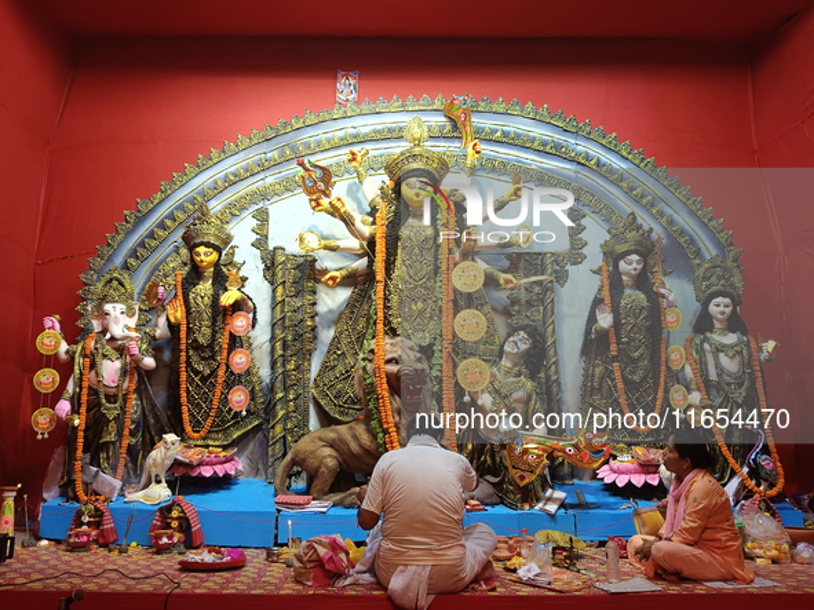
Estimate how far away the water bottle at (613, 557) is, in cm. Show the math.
Edges: (611, 537), (613, 583)
Physical size: about 26.7 cm
Size in pixels = sqrt((613 - 611)^2 + (583 - 537)^2) = 46 px
Focal length: about 720 px
Depth = focal length * physical size / size in pixels = 720 * 26.7 / 46 = 417.9 cm
